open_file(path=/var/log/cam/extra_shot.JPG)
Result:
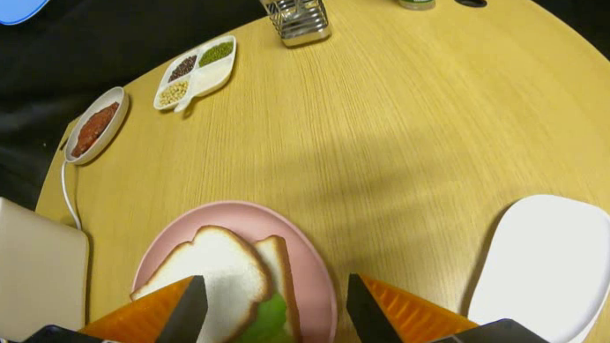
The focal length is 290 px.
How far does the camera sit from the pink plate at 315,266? 20.1 centimeters.
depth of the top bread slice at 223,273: 20.4 centimeters.
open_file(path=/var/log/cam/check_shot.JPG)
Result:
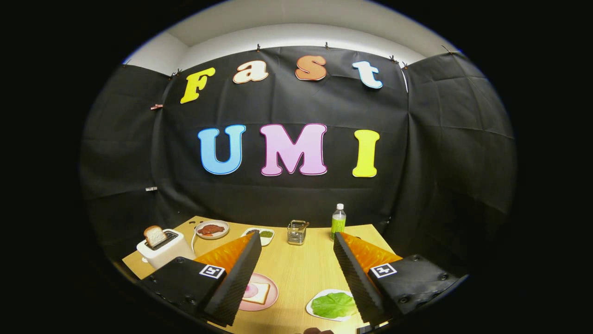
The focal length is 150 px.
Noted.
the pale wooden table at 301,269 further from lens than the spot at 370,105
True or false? False.
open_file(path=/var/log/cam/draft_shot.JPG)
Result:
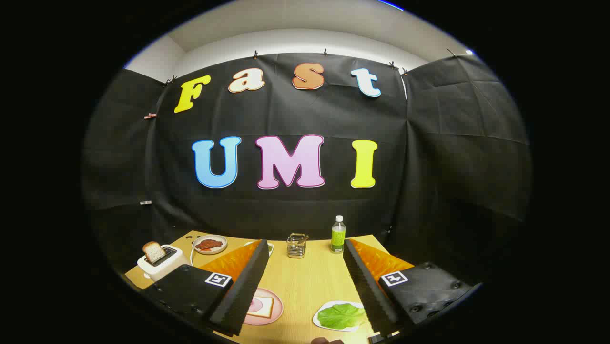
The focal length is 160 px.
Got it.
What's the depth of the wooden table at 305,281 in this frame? 44.5 centimeters.
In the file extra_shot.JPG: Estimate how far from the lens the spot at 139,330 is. 8.2 centimeters.
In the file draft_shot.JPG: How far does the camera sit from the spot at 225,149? 75.9 centimeters.
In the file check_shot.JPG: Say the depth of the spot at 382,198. 85.6 centimeters.
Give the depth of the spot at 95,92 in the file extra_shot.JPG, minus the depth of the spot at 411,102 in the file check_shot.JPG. -11.7 centimeters.
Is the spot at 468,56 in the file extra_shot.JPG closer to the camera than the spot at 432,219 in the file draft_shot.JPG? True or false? True.
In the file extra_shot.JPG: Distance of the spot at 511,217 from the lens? 17.8 centimeters.
